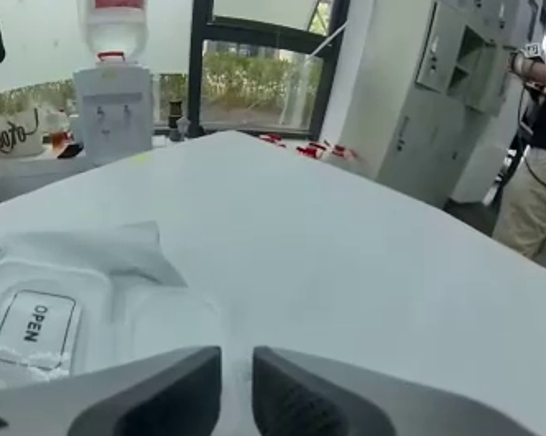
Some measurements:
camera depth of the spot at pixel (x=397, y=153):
1.33 m
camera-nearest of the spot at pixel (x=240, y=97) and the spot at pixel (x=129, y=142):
The spot at pixel (x=129, y=142)
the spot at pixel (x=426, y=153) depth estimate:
1.41 m
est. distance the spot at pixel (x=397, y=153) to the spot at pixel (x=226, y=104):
1.14 m
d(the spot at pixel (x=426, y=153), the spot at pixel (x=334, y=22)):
1.05 m
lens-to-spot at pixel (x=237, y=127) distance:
1.72 m
